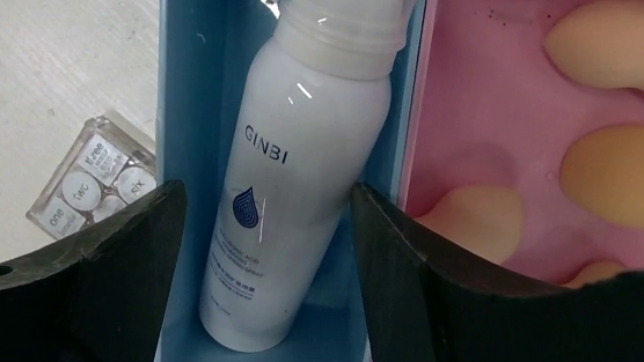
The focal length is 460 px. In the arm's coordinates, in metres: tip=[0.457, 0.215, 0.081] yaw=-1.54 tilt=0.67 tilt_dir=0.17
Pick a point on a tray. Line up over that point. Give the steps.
Tray: at (181, 69)
Where the gripper would land: (265, 193)
Error right in the image ≈ -0.028 m
Error up in the image ≈ 0.040 m
Image right, in the arm's axes = (cos(yaw), sin(yaw)) = (cos(-1.54), sin(-1.54)) = (0.031, -1.000)
Image up, in the arm's axes = (-sin(yaw), cos(yaw)) = (1.000, 0.031)
Move = error right × image right + error up × image up = -0.028 × (0.031, -1.000) + 0.040 × (1.000, 0.031) = (0.039, 0.029) m
New position = tip + move = (0.457, 0.215) + (0.039, 0.029) = (0.496, 0.244) m
Length of the move = √(0.039² + 0.029²) = 0.049 m
Lined up already (within 0.02 m)? 0.049 ≥ 0.02, so no
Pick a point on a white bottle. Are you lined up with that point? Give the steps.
White bottle: at (302, 150)
Where the gripper would land: (265, 193)
Error right in the image ≈ 0.014 m
Error up in the image ≈ 0.019 m
Image right, in the arm's axes = (cos(yaw), sin(yaw)) = (cos(-1.54), sin(-1.54)) = (0.031, -1.000)
Image up, in the arm's axes = (-sin(yaw), cos(yaw)) = (1.000, 0.031)
Move = error right × image right + error up × image up = 0.014 × (0.031, -1.000) + 0.019 × (1.000, 0.031) = (0.019, -0.013) m
New position = tip + move = (0.457, 0.215) + (0.019, -0.013) = (0.476, 0.202) m
Length of the move = √(0.019² + (-0.013)²) = 0.023 m
Lined up (within 0.02 m)? 0.023 ≥ 0.02, so no
